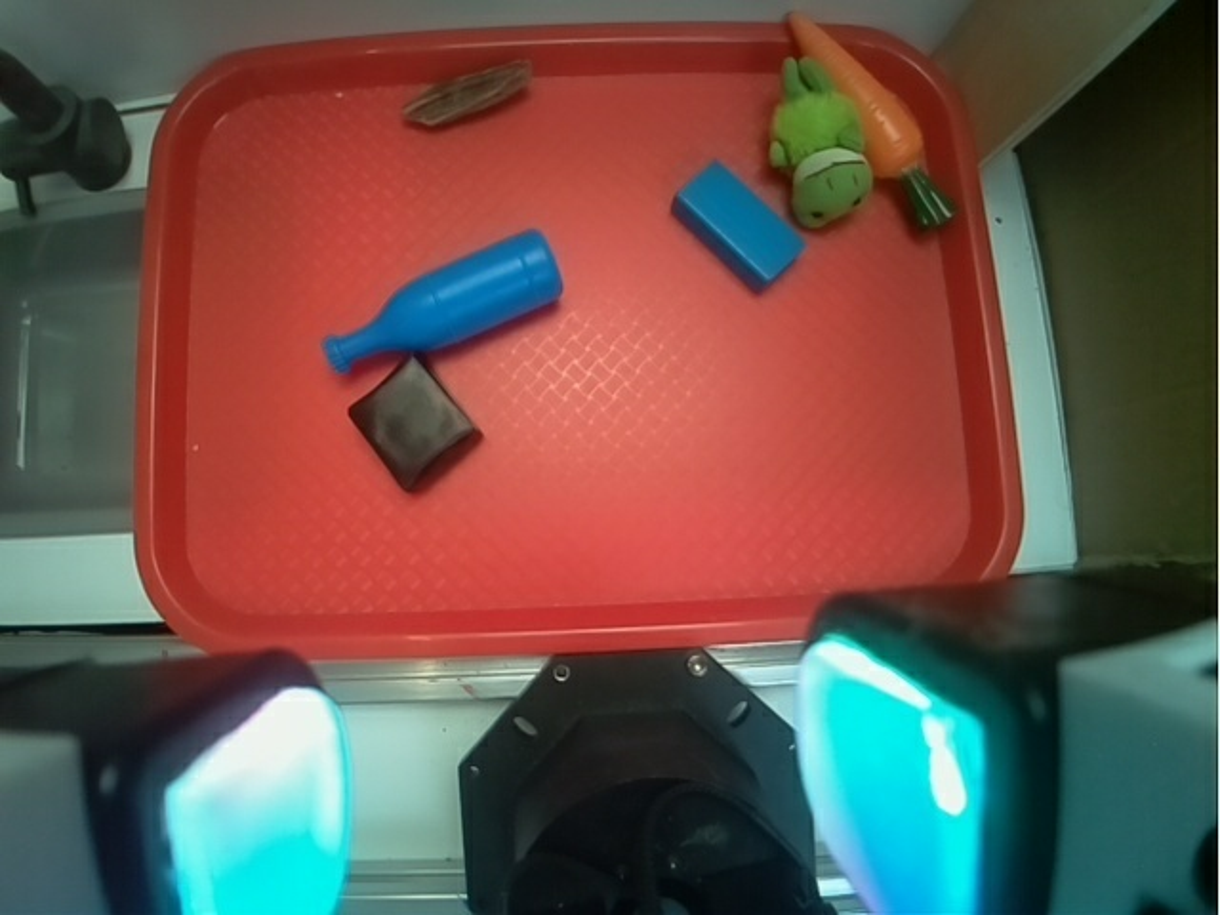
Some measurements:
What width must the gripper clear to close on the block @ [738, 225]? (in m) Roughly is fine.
About 0.03 meters.
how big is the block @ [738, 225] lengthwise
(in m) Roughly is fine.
It's 0.06 meters long.
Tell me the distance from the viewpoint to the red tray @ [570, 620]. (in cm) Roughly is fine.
It's roughly 28 centimeters from the lens.
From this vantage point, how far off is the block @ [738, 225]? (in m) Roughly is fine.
0.29 meters, roughly.
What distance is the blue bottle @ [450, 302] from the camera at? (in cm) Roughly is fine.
About 28 centimeters from the camera.
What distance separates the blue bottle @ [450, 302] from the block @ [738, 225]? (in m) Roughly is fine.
It comes to 0.14 meters.
